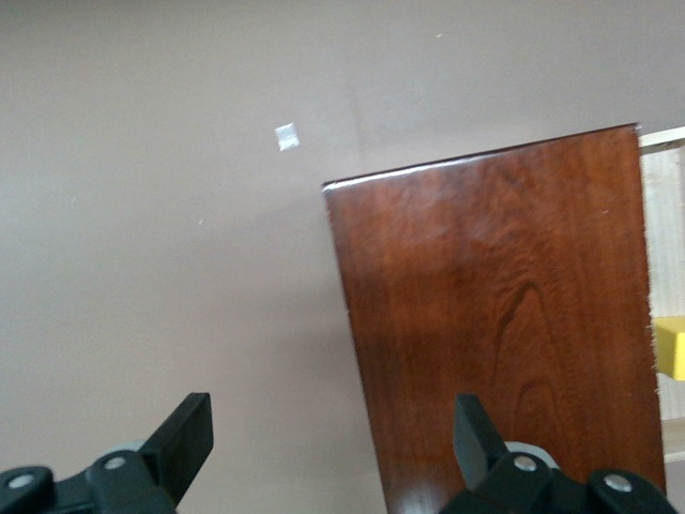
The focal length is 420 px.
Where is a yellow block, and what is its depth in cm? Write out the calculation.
Position in the image: (669, 349)
Edges: (669, 317), (669, 376)
Size in pixels = 376 − 317 = 59 px
Actual size ≈ 6.1 cm
Depth = focal length × actual size / size in pixels = 420 × 6.1 / 59 = 43.4 cm
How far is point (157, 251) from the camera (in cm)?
58.3
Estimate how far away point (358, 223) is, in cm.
34.9
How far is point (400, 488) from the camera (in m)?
0.39
